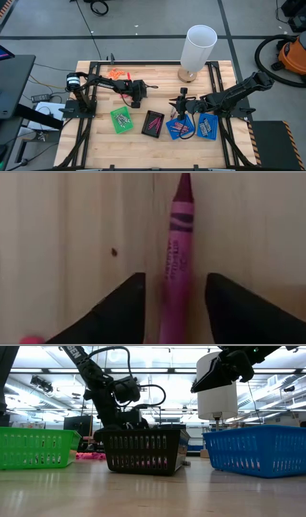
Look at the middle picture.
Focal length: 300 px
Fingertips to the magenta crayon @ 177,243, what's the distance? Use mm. 17
